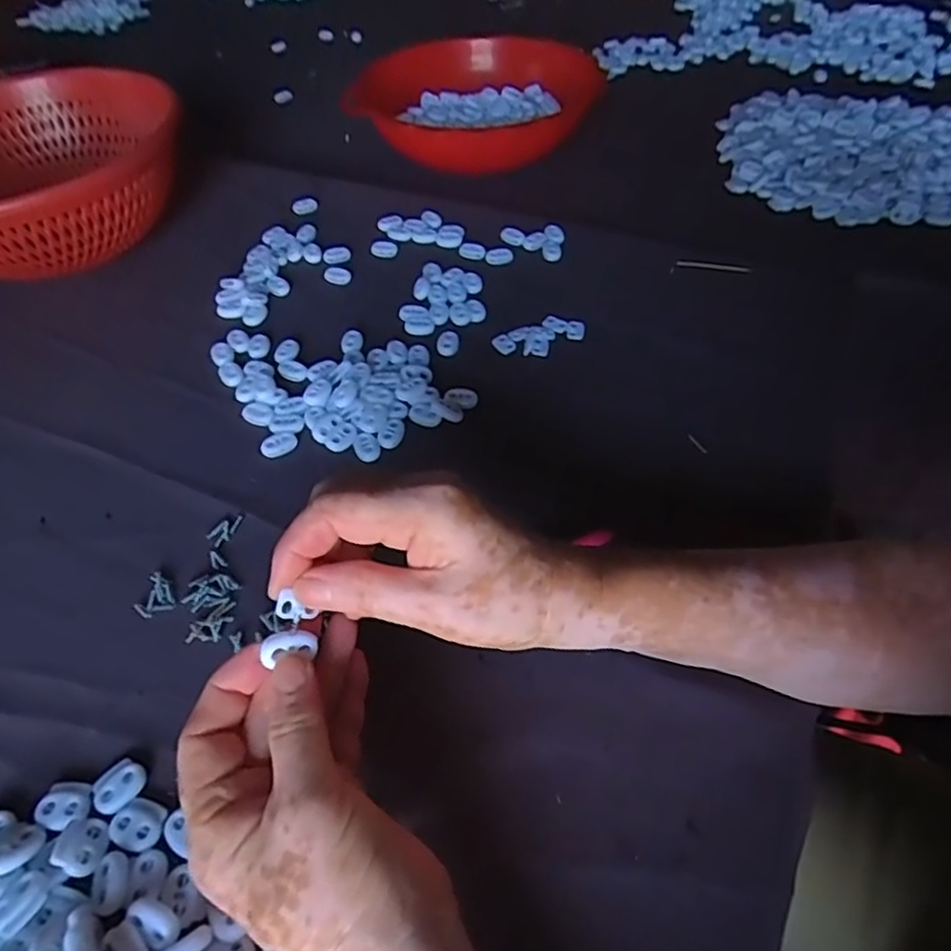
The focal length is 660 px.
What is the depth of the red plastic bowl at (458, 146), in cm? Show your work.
Opposite edges: (342, 104), (604, 88)
Physical size ≈ 26.4 cm
Apparent size = sqrt((604 - 342)^2 + (104 - 88)^2) = 262 px
Distance = focal length * physical size / apparent size = 660 * 26.4 / 262 = 66.5 cm
